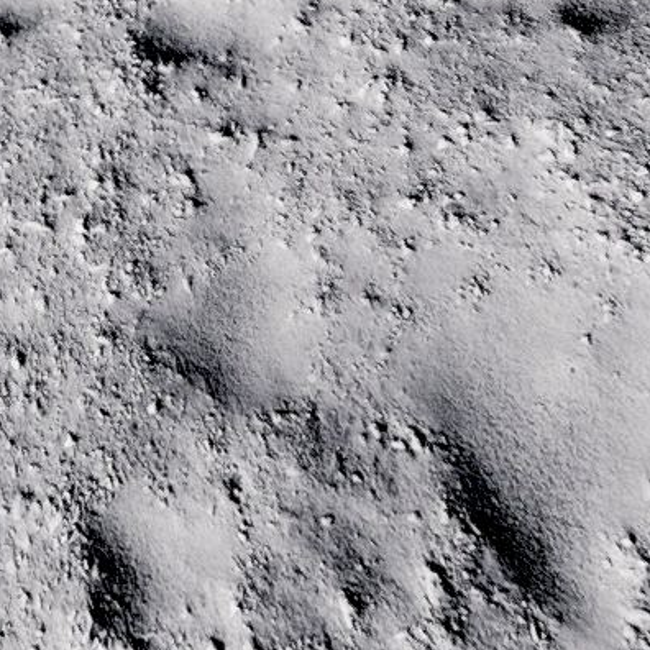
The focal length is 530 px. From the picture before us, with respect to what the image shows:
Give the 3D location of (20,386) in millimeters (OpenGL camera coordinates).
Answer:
(-1791, -346, -3251)

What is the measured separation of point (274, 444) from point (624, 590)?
5.62 feet

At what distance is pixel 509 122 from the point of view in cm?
290

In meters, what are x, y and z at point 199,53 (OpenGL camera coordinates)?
(-0.86, 1.89, -3.52)

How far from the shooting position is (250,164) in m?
3.24

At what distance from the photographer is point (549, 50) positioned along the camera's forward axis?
2.94 m

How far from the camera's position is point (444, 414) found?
8.76 ft

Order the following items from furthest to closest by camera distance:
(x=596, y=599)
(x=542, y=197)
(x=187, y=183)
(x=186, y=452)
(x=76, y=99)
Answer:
(x=76, y=99), (x=187, y=183), (x=186, y=452), (x=542, y=197), (x=596, y=599)

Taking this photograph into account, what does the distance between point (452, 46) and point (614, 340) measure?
6.59ft

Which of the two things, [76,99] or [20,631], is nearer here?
[20,631]

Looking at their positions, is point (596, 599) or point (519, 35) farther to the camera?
point (519, 35)

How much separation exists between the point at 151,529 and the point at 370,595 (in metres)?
1.17

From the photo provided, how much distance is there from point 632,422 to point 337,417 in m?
1.41

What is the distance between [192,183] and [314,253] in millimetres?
956

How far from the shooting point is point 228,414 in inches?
115

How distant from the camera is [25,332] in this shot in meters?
3.32

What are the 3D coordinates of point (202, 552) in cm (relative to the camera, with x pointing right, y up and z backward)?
(-61, -113, -281)

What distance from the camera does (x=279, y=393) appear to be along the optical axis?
289cm

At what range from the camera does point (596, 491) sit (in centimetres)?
242

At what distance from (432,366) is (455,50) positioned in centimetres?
198

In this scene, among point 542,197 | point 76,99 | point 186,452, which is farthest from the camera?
point 76,99

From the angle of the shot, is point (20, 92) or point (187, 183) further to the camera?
point (20, 92)

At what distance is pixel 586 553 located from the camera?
7.82 feet
